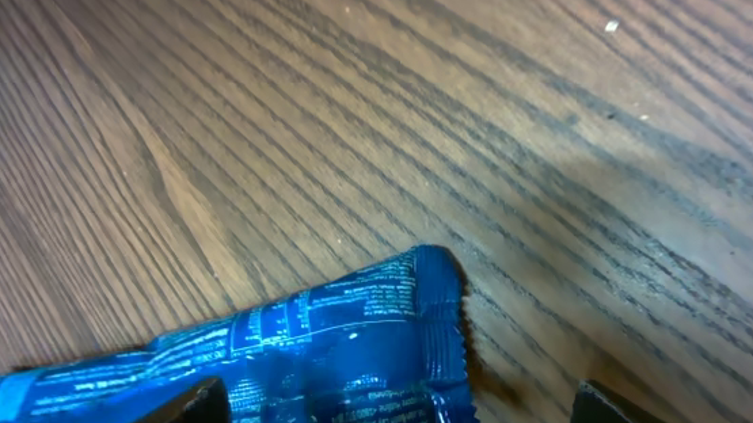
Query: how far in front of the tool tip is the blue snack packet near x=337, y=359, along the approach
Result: 1.3 centimeters
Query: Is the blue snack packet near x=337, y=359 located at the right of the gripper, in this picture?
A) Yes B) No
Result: B) No
